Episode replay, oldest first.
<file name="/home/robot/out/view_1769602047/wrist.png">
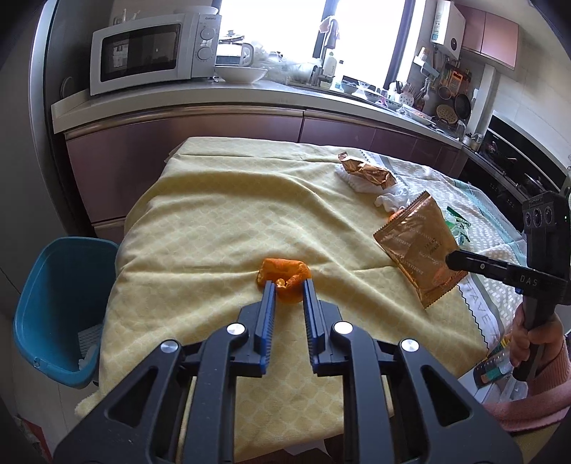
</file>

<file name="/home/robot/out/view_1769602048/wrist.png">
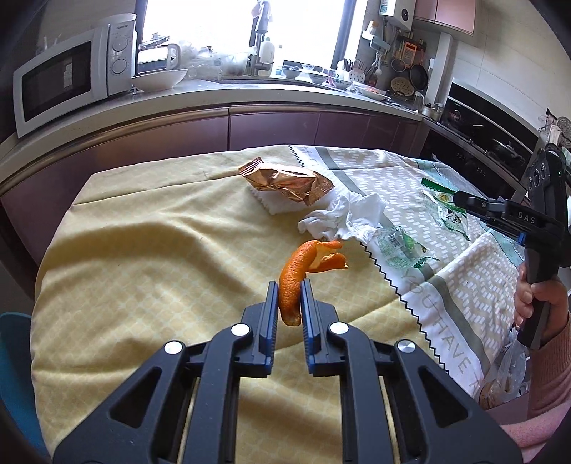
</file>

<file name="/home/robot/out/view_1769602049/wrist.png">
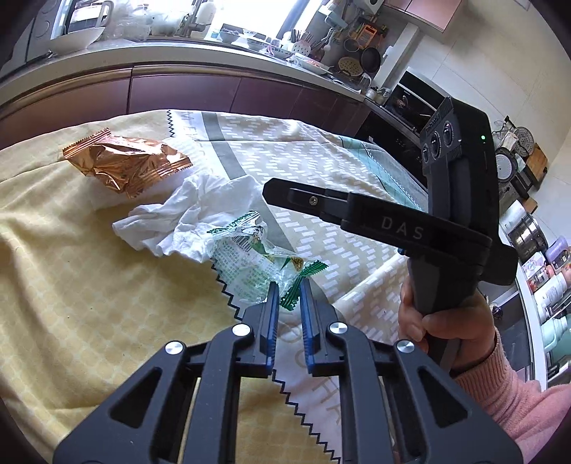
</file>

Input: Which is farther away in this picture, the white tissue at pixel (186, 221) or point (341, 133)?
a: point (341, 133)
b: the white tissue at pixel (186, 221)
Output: a: point (341, 133)
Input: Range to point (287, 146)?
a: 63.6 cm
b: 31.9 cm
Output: b: 31.9 cm
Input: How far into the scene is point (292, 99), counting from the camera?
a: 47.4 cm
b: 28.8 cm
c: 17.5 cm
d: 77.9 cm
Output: d: 77.9 cm
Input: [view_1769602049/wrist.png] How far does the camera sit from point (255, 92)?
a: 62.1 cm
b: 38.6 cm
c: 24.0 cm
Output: a: 62.1 cm
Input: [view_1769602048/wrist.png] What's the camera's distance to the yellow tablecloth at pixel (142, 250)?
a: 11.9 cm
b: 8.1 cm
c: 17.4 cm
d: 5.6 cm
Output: c: 17.4 cm
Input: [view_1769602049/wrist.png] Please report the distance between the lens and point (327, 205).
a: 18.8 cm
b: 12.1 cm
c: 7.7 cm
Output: b: 12.1 cm
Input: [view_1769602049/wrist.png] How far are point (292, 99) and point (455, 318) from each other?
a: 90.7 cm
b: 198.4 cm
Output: a: 90.7 cm
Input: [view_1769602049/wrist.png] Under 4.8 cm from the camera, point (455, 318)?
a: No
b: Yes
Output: a: No
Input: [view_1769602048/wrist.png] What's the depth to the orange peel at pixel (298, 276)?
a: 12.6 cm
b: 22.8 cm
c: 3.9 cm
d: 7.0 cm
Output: a: 12.6 cm
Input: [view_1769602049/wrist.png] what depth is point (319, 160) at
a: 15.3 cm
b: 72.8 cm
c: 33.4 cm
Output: c: 33.4 cm
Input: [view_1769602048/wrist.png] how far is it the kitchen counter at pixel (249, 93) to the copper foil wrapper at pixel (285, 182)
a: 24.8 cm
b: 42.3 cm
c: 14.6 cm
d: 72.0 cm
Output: b: 42.3 cm
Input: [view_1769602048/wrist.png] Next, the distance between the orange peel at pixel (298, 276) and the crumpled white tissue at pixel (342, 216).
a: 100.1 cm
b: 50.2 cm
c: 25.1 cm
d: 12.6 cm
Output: d: 12.6 cm
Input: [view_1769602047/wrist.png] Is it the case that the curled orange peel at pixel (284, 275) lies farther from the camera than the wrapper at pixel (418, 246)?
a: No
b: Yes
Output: a: No
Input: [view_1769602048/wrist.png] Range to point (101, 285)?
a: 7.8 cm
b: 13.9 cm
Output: b: 13.9 cm
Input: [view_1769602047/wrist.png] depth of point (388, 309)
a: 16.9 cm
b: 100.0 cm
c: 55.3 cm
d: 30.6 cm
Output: a: 16.9 cm
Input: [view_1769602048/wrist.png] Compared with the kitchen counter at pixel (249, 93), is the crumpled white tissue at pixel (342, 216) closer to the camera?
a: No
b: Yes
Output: b: Yes
